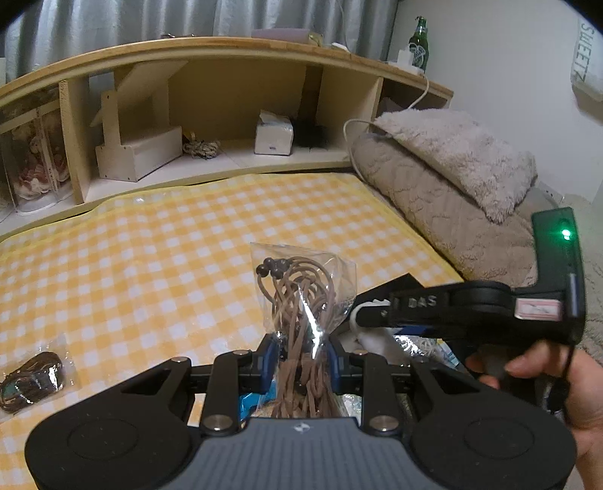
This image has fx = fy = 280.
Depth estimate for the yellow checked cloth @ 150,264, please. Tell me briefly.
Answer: Measured from the camera, the yellow checked cloth @ 150,264 is 14.8 in away.
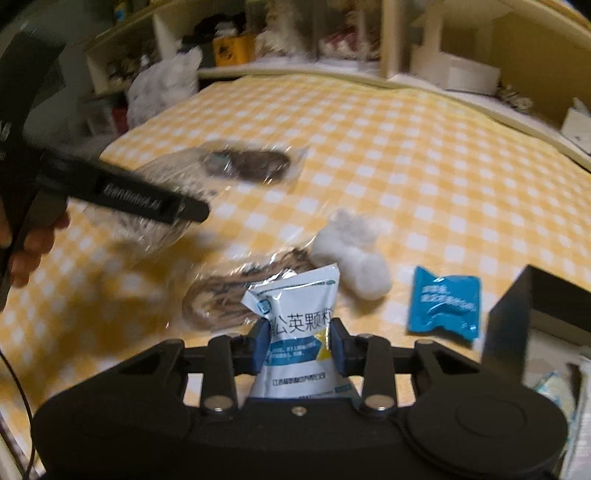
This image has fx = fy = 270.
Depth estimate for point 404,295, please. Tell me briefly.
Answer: Measured from the camera, point 404,295 is 8.7 in away.
